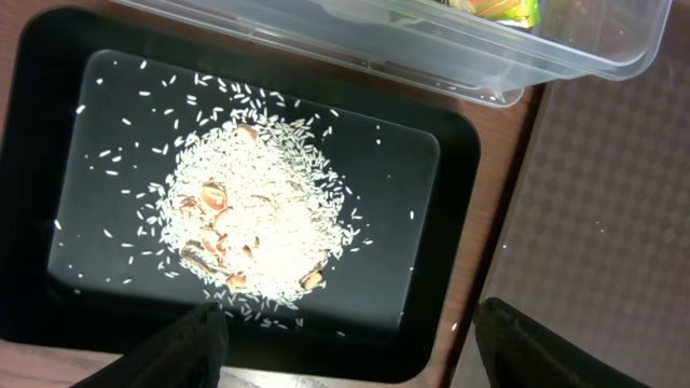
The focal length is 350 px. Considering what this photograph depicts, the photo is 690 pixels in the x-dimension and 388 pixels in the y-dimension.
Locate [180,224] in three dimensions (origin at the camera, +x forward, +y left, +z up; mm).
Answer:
(239, 114, -21)

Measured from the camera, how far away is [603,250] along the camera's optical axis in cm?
30.4

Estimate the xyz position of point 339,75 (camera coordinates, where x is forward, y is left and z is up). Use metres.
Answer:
(0.246, 0.006, 0.084)

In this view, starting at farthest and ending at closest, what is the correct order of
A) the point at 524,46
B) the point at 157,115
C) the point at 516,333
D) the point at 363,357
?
the point at 363,357, the point at 157,115, the point at 524,46, the point at 516,333

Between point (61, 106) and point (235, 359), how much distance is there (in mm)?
192

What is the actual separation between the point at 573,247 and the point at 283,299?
246 millimetres

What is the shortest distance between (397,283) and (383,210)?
0.059 meters

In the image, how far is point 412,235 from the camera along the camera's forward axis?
0.890 ft

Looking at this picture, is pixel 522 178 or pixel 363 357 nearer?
pixel 363 357

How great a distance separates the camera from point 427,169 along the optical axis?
26.9 cm

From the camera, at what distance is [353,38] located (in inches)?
8.57

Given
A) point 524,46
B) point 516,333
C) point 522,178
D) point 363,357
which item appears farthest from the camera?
point 522,178

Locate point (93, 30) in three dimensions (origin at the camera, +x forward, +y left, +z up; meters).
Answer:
(0.203, 0.149, 0.096)

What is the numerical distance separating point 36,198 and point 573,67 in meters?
0.315

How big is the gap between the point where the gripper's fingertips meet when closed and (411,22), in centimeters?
14.2

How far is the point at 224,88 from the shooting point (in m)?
0.238

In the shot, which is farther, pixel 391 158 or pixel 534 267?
pixel 534 267

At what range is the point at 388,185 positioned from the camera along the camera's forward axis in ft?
0.867

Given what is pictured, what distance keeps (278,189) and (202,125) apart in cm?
6.7

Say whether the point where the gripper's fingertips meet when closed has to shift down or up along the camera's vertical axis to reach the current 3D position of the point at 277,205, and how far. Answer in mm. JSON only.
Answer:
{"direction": "up", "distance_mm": 26}

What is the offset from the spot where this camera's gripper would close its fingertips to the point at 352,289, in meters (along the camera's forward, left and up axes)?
(0.171, -0.004, -0.038)

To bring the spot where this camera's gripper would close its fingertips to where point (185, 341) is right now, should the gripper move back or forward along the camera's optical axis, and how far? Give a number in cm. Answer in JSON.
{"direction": "back", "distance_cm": 2.2}

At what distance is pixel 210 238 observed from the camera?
24.1cm

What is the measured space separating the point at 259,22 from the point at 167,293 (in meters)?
0.195

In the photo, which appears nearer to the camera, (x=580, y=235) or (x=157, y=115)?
(x=157, y=115)

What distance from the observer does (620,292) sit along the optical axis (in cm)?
31.1

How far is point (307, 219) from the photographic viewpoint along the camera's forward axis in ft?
0.820
